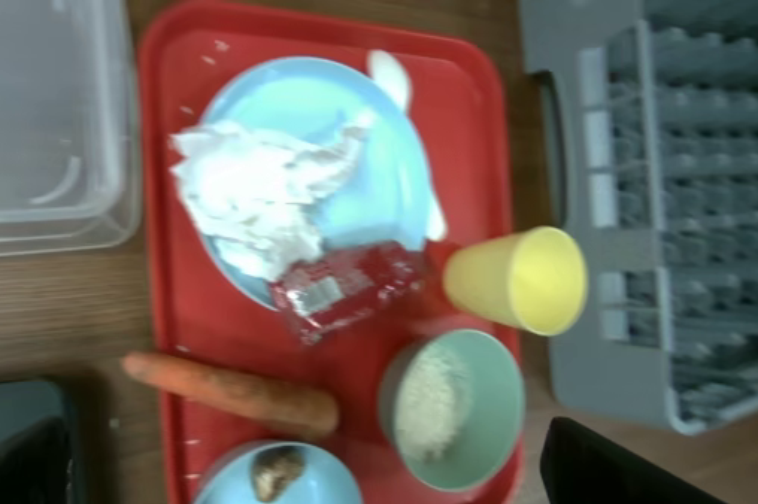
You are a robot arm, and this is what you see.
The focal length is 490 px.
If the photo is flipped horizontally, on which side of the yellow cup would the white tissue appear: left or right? right
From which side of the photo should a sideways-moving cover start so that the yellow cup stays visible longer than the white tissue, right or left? left
